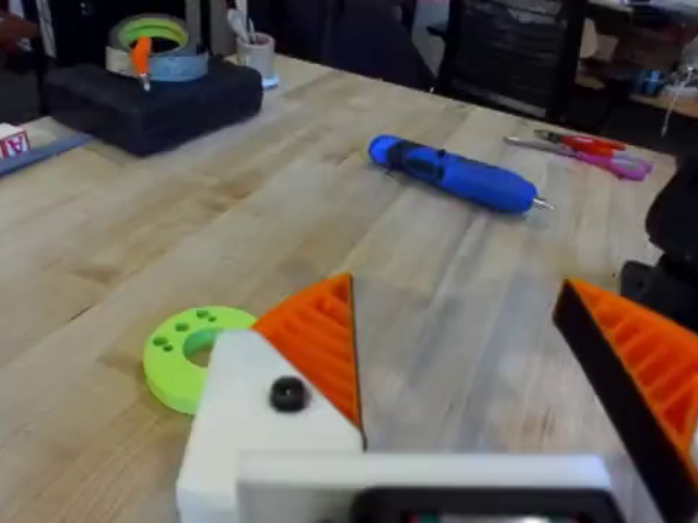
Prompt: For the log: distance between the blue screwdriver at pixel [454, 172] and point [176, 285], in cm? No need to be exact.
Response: 34 cm

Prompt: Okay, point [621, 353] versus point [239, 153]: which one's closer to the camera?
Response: Point [621, 353]

